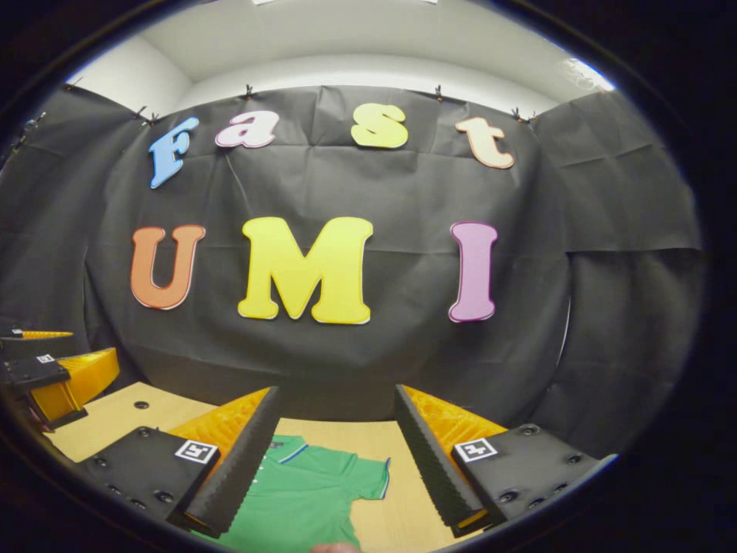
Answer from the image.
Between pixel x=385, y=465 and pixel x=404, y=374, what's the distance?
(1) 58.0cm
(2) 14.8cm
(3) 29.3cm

(3)

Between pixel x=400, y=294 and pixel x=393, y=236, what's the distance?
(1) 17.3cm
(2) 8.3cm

(1)

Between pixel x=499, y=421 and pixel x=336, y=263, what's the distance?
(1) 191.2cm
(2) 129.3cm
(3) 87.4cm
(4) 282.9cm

(3)

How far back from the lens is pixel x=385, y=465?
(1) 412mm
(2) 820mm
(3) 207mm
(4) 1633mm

(1)

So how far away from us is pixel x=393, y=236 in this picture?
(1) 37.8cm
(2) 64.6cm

(2)

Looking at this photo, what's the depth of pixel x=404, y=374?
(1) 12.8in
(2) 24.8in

(2)

